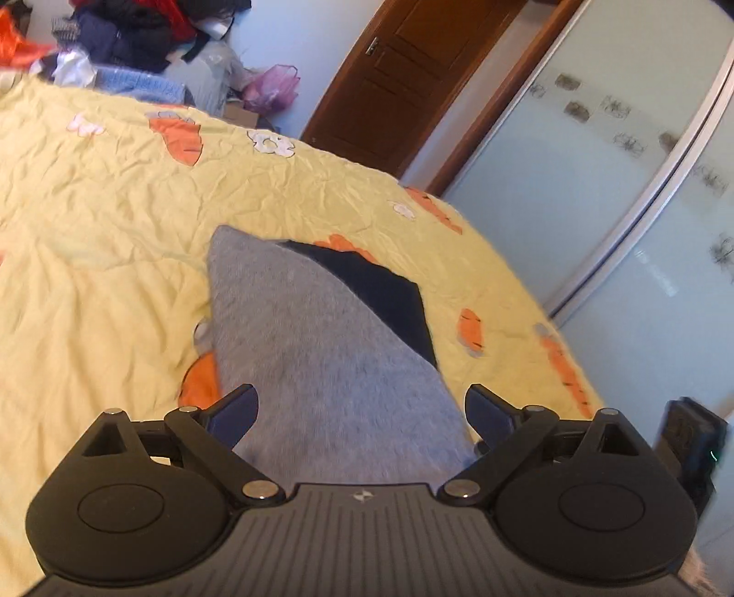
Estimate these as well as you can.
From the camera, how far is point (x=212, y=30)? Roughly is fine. approximately 116cm
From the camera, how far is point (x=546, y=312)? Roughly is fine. approximately 106cm
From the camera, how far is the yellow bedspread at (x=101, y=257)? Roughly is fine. approximately 22cm
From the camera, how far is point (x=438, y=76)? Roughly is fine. approximately 207cm
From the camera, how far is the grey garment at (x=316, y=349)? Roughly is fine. approximately 25cm
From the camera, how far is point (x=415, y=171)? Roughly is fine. approximately 257cm
